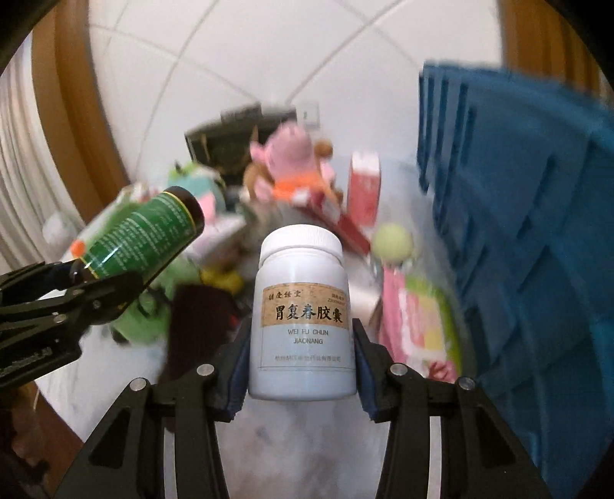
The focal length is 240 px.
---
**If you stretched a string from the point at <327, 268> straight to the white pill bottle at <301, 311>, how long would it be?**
Straight-line distance, the point at <327, 268> to the white pill bottle at <301, 311>: 25 mm.

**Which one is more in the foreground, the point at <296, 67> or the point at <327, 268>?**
Of the point at <296, 67> and the point at <327, 268>, the shallower in depth is the point at <327, 268>.

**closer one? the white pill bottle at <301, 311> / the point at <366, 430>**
Weighing the white pill bottle at <301, 311> against the point at <366, 430> for camera distance, the nearer is the white pill bottle at <301, 311>.

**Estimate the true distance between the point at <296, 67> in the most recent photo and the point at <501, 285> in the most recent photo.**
Between the point at <296, 67> in the most recent photo and the point at <501, 285> in the most recent photo, the distance is 636 mm.

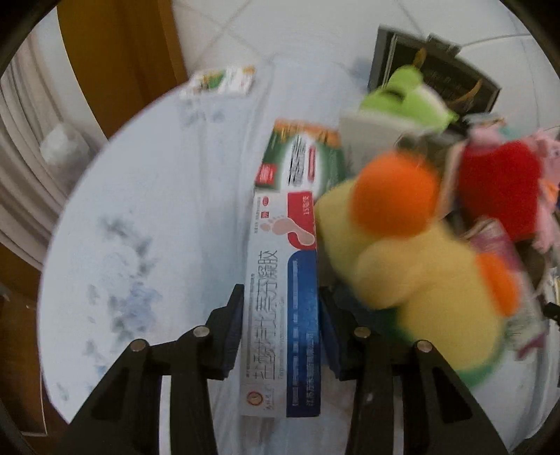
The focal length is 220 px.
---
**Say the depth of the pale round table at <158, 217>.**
The distance between the lens and the pale round table at <158, 217> is 205 mm.

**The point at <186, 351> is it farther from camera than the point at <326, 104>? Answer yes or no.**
No

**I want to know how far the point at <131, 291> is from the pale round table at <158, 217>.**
Measured point to point, the point at <131, 291> and the pale round table at <158, 217> are 84 mm apart.

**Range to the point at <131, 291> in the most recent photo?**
The point at <131, 291> in the most recent photo is at a depth of 167 mm.

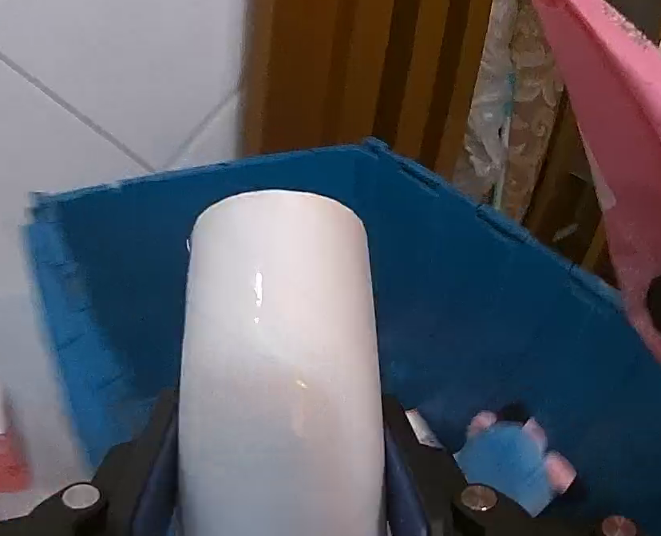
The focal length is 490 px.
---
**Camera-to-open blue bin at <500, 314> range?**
In camera coordinates, the open blue bin at <500, 314> has a depth of 484 mm.

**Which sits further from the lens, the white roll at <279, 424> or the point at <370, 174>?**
Comparing the white roll at <279, 424> and the point at <370, 174>, the more distant object is the point at <370, 174>.

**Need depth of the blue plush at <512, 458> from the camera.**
The distance from the camera to the blue plush at <512, 458> is 427 mm.

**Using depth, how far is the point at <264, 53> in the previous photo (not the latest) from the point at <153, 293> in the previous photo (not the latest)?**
The real-world distance between the point at <264, 53> in the previous photo (not the latest) and the point at <153, 293> in the previous photo (not the latest) is approximately 647 mm.

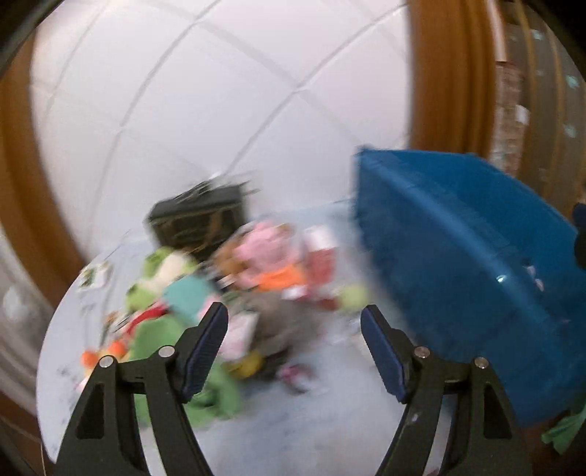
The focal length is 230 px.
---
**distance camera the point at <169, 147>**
Seen from the camera, the point at <169, 147> lies at a depth of 607 mm.

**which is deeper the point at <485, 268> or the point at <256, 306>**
Of the pair the point at <485, 268> and the point at <256, 306>, the one farther out is the point at <256, 306>.

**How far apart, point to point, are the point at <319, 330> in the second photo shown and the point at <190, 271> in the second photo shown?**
The distance of the point at <319, 330> in the second photo shown from the point at <190, 271> in the second photo shown is about 128 mm.

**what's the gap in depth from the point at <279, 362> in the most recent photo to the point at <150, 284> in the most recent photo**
Subtracting the depth of the point at <279, 362> in the most recent photo from that of the point at <150, 284> in the most recent photo gives 71 mm.

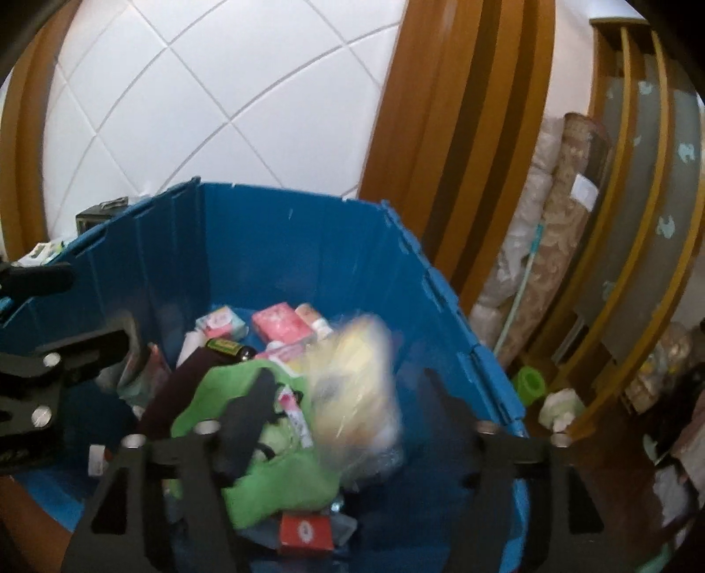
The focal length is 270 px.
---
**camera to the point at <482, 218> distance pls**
Measured from the camera, the point at <482, 218> is 656 mm away.

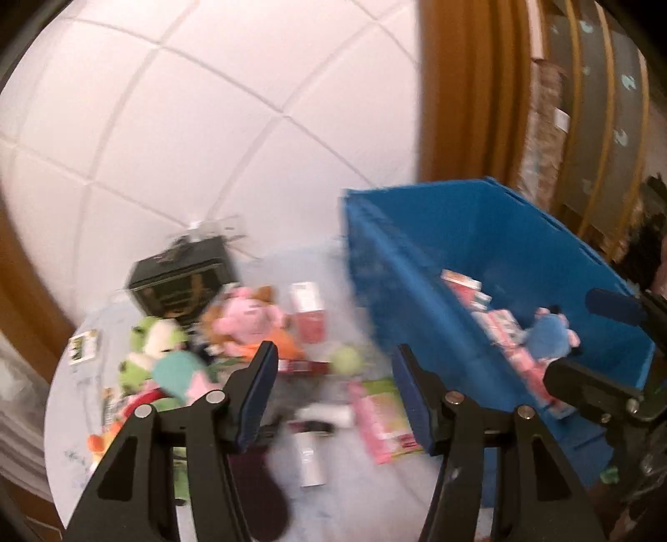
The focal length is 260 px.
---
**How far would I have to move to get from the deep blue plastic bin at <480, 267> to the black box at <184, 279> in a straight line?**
The direct distance between the deep blue plastic bin at <480, 267> and the black box at <184, 279> works out to 769 mm.

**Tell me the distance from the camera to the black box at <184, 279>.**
The distance between the lens and the black box at <184, 279> is 535 mm.

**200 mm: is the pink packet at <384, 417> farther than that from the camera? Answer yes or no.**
Yes

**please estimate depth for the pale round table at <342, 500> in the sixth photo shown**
In camera coordinates, the pale round table at <342, 500> in the sixth photo shown has a depth of 324 mm.

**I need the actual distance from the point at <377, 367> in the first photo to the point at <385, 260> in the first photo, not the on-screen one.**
The vector from the point at <377, 367> in the first photo to the point at <385, 260> in the first photo has a length of 253 mm.

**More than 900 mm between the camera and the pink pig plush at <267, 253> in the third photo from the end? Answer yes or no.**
No

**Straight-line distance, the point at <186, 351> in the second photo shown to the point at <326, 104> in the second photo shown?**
In the real scene, the point at <186, 351> in the second photo shown and the point at <326, 104> in the second photo shown are separated by 370 mm, point to point.

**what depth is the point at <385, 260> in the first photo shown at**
As far as I can tell, the point at <385, 260> in the first photo shown is 317 mm from the camera.

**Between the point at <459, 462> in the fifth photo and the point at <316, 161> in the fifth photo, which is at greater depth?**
Of the point at <459, 462> in the fifth photo and the point at <316, 161> in the fifth photo, the one with the larger depth is the point at <316, 161> in the fifth photo.

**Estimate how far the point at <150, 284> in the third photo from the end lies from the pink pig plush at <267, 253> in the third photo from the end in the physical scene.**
The actual distance between the pink pig plush at <267, 253> in the third photo from the end and the point at <150, 284> in the third photo from the end is close to 291 mm.

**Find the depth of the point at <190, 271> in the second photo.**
The scene depth at the point at <190, 271> in the second photo is 175 mm.

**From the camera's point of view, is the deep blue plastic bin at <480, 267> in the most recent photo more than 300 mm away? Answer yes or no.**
Yes

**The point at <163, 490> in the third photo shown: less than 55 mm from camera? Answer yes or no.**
No

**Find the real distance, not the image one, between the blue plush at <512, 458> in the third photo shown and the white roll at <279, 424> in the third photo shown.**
The vector from the blue plush at <512, 458> in the third photo shown to the white roll at <279, 424> in the third photo shown has a length of 418 mm.

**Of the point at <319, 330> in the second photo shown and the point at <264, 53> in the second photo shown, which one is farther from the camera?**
Of the pair the point at <264, 53> in the second photo shown and the point at <319, 330> in the second photo shown, the one farther out is the point at <264, 53> in the second photo shown.

